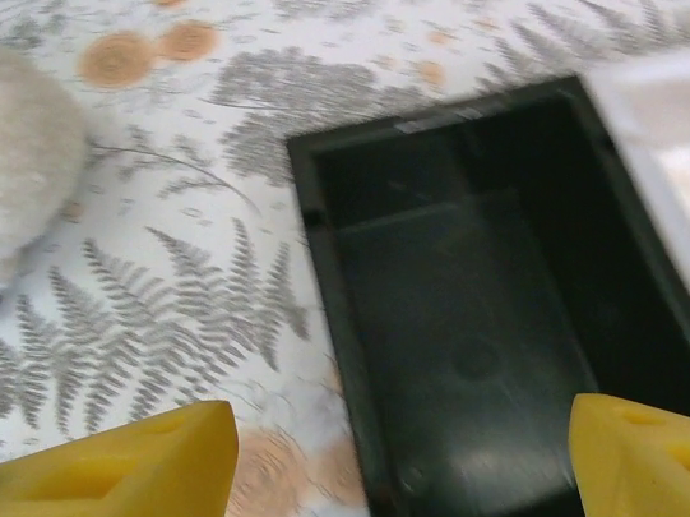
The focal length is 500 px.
If a curtain were drawn across the photo starting from the left edge, would the fluffy white plush toy be hidden before the centre is? yes
To close the horizontal gap between the fluffy white plush toy and the gripper by moving only the fluffy white plush toy, should it be shifted left or right? right
